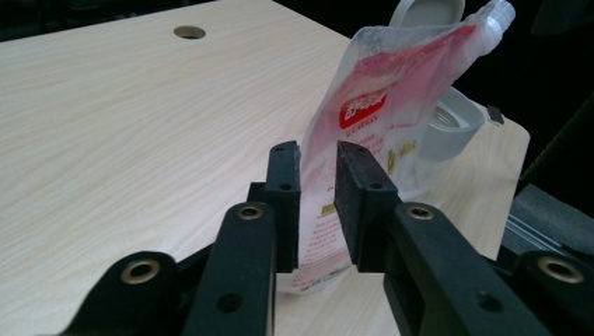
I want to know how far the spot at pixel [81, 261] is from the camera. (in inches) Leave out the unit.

8.7

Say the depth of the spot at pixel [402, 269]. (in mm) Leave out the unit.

75

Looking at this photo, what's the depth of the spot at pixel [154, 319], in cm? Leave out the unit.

5.1

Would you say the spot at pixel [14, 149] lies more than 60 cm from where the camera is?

no

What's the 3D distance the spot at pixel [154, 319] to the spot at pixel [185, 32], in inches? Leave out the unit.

20.4

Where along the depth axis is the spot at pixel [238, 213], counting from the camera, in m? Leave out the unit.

0.075

